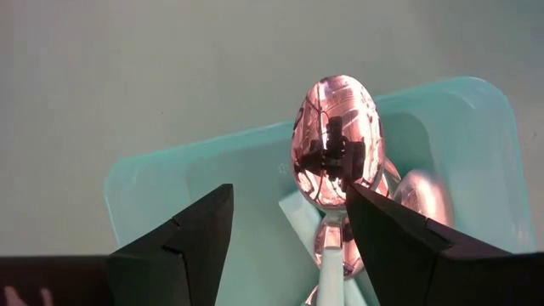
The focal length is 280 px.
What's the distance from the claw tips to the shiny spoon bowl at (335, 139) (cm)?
2.9 centimeters
